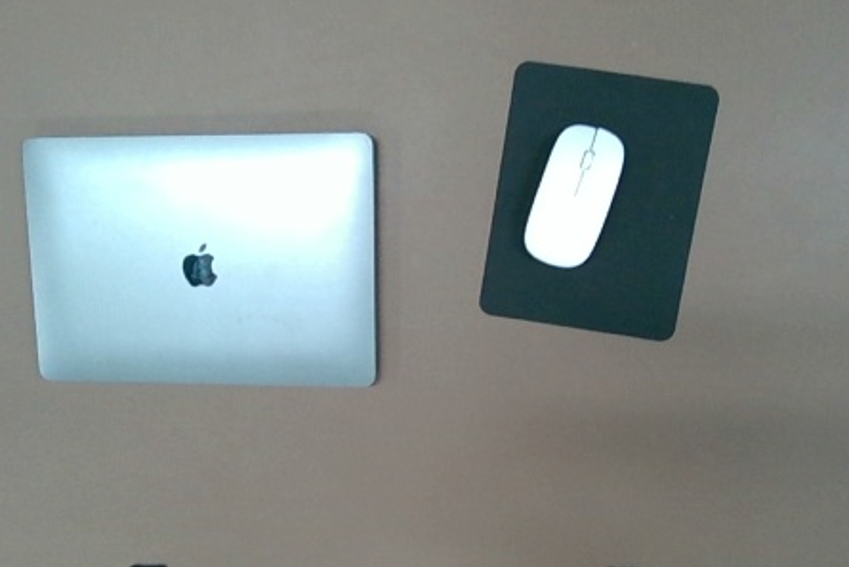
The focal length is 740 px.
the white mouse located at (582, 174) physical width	2.3 inches.
